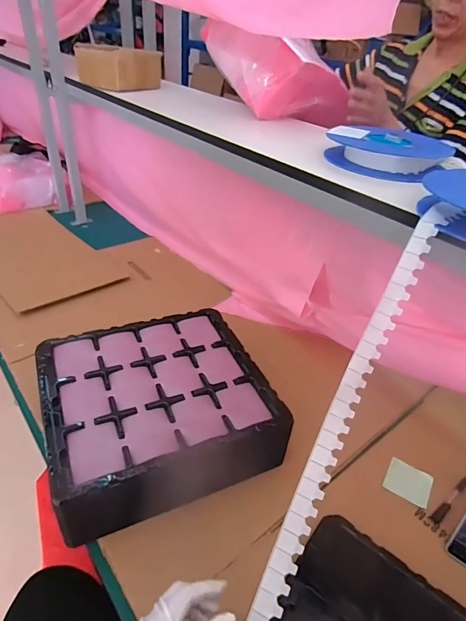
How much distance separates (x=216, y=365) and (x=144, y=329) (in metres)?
0.182

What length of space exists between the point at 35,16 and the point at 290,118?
89.5cm

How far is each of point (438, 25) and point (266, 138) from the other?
1.987 ft

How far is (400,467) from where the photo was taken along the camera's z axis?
0.735 m

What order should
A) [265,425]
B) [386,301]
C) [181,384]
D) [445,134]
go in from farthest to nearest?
[445,134] → [181,384] → [265,425] → [386,301]

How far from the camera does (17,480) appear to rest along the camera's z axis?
182.5cm

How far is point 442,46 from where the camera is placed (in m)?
1.057

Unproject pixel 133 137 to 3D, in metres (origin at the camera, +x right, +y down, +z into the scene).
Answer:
(-0.353, -0.615, 1.387)

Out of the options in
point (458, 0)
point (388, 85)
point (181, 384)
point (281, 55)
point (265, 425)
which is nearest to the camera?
point (265, 425)

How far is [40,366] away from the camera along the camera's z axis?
0.717 meters

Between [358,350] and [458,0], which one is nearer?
[358,350]

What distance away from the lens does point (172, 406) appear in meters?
0.664

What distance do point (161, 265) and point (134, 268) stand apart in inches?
3.40

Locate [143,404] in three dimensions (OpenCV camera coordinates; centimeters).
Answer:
(-15.3, 16.0, 66.6)

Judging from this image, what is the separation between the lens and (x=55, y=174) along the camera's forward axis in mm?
1484

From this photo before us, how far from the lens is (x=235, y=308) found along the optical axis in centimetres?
110.2

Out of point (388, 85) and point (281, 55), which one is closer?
point (281, 55)

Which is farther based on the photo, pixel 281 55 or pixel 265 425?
pixel 281 55

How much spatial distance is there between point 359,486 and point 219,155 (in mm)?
936

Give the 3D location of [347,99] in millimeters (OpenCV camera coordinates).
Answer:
(261, -483, 893)

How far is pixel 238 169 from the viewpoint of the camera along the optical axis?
113.9 cm

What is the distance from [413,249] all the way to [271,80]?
0.588 meters

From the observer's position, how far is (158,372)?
2.380ft
